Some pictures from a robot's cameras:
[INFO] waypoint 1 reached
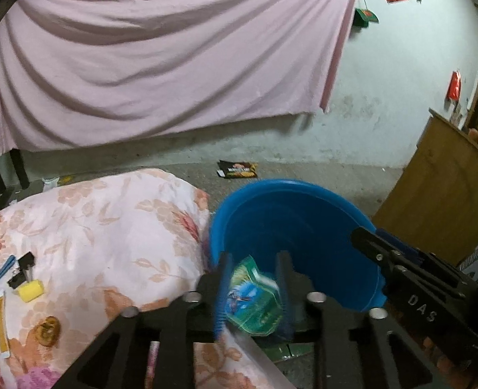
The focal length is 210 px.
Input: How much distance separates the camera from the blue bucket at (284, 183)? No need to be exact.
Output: ~35 centimetres
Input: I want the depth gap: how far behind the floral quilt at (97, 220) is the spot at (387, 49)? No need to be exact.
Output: ~69 centimetres
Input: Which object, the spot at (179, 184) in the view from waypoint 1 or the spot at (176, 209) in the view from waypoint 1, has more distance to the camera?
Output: The spot at (179, 184) in the view from waypoint 1
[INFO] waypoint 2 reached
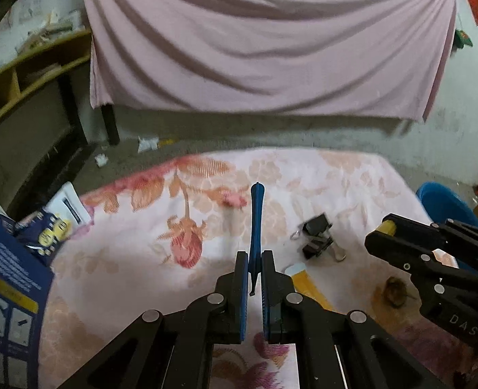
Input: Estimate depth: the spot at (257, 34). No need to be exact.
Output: ~66 centimetres
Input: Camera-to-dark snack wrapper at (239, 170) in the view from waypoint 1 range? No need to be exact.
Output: ~117 centimetres
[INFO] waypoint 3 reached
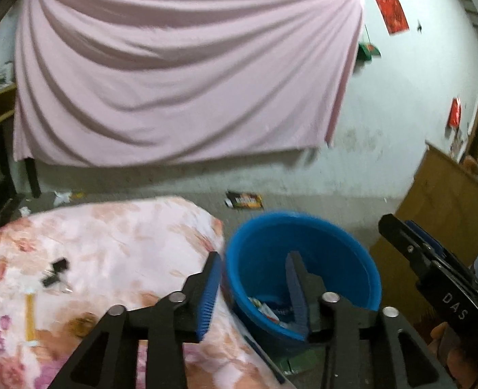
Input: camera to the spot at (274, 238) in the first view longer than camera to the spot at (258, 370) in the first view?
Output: Yes
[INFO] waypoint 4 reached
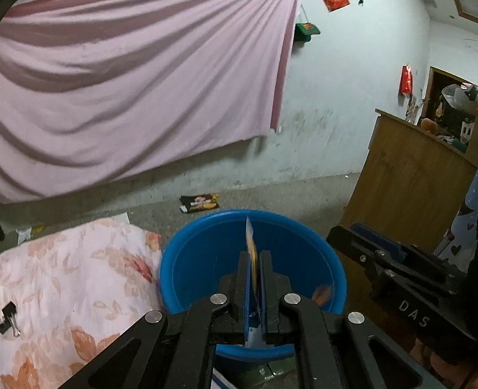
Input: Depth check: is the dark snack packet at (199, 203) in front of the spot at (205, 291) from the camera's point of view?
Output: No
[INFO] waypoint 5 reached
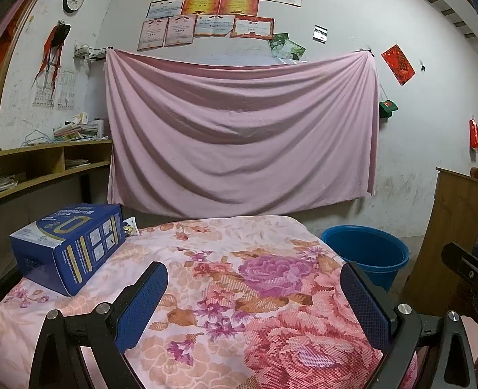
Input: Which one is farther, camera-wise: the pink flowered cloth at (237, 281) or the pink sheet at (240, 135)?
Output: The pink sheet
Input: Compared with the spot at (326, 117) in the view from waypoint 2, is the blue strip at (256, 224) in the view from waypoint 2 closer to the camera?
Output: Yes
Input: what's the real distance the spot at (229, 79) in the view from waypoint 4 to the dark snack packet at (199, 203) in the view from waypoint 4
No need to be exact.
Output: ~68 centimetres
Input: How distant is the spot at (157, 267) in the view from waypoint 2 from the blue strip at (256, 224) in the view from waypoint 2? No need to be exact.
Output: ~7 centimetres
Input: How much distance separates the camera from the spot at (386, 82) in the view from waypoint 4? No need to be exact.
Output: ~153 centimetres
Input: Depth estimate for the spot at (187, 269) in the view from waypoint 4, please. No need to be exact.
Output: ~32 centimetres
